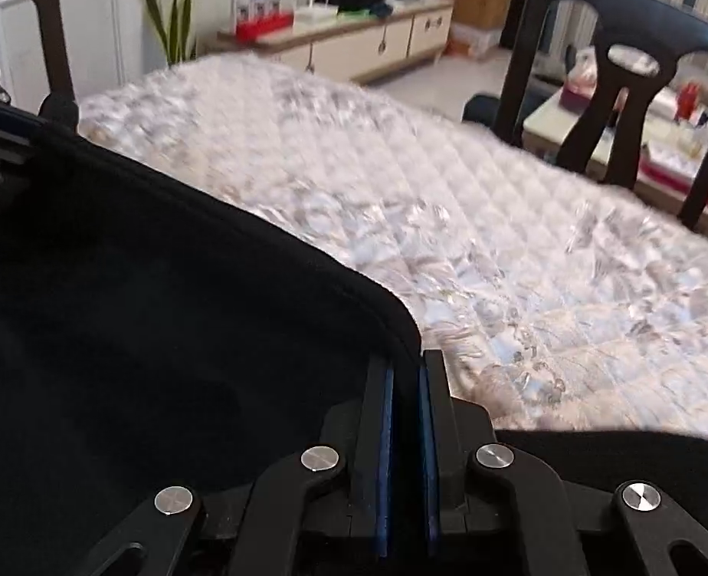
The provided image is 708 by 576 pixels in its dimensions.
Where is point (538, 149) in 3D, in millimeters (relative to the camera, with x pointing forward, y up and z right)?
(1120, 353, 473)

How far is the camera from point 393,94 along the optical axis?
87.10 inches

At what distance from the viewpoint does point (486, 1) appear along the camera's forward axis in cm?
251.6

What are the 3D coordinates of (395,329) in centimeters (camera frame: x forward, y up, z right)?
(11.9, -1.1, 1.0)

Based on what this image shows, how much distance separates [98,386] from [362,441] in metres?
0.123

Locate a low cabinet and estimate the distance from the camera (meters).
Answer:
[359, 31], 1.805 meters

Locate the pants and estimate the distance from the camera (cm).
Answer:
(60, 345), 16.6 cm

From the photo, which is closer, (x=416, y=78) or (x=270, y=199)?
(x=270, y=199)

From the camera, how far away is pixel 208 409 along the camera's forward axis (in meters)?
0.151

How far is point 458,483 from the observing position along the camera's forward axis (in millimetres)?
71

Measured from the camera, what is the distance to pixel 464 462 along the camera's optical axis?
7.6cm

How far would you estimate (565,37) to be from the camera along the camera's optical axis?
9.802 feet

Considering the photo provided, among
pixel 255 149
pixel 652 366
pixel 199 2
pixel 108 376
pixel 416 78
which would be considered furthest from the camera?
pixel 416 78

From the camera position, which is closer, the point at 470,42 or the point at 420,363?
the point at 420,363

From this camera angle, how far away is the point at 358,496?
0.070m

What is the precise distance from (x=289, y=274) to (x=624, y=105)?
0.683 metres

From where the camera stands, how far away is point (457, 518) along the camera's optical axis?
65 millimetres

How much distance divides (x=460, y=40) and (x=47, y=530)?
321.0 centimetres

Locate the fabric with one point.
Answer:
(635, 460)

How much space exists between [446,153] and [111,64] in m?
1.399
